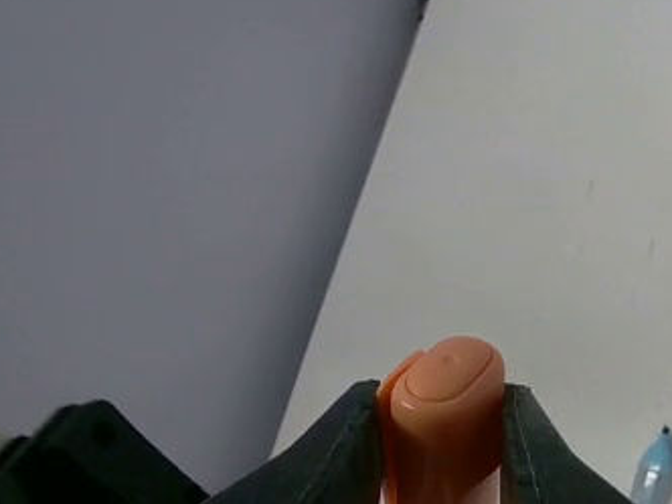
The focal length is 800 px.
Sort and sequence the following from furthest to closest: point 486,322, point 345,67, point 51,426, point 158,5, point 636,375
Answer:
point 345,67 → point 158,5 → point 486,322 → point 636,375 → point 51,426

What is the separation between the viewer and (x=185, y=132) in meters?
0.82

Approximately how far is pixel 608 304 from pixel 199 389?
1.421ft

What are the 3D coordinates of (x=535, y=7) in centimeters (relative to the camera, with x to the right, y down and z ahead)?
(19.9, -24.5, 78.8)

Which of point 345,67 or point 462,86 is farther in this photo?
point 345,67

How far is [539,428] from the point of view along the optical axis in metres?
0.11

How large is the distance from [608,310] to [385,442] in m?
0.49

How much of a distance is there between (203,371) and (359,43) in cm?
41.3

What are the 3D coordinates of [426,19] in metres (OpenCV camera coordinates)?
(0.105, -0.265, 0.921)

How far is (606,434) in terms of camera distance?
1.785ft

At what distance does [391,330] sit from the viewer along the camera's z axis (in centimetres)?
75.8

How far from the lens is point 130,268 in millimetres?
788

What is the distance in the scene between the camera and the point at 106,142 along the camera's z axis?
775mm

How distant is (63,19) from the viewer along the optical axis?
2.466 feet

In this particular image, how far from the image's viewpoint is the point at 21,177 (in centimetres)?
73.2

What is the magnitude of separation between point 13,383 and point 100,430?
533 millimetres

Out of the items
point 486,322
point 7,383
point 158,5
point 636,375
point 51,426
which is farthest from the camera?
point 158,5

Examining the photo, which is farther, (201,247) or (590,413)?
(201,247)

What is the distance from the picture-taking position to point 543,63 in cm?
74.7

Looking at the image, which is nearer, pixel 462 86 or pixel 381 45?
pixel 462 86

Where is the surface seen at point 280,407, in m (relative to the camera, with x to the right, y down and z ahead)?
(-0.059, 0.172, 0.887)

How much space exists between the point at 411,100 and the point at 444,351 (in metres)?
0.77

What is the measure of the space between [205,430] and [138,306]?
14.6cm
